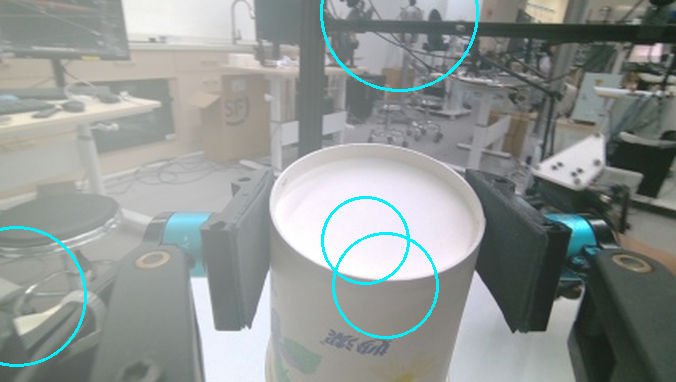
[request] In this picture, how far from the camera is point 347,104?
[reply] About 422 centimeters
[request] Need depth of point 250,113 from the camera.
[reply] About 264 centimeters
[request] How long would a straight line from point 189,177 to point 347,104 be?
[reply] About 238 centimeters
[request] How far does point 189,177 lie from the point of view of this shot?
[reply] About 236 centimeters
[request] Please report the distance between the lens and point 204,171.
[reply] About 250 centimeters
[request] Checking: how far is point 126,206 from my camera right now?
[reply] About 195 centimeters
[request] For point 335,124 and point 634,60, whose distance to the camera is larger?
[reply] Point 634,60
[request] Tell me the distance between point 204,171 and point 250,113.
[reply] About 55 centimeters
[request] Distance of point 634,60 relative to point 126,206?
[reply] About 561 centimeters
